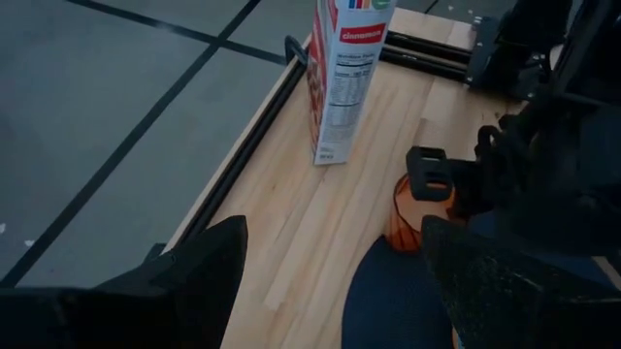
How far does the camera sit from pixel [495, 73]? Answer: The depth of pixel [495, 73] is 57.8 centimeters.
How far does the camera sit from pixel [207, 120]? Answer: The depth of pixel [207, 120] is 172.3 centimeters.
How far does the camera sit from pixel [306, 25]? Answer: The depth of pixel [306, 25] is 213.1 centimeters.
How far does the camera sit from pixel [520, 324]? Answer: The depth of pixel [520, 324] is 6.5 centimeters.
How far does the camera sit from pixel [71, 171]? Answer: The depth of pixel [71, 171] is 157.3 centimeters.
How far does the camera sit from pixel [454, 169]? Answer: The depth of pixel [454, 169] is 30.0 centimeters.
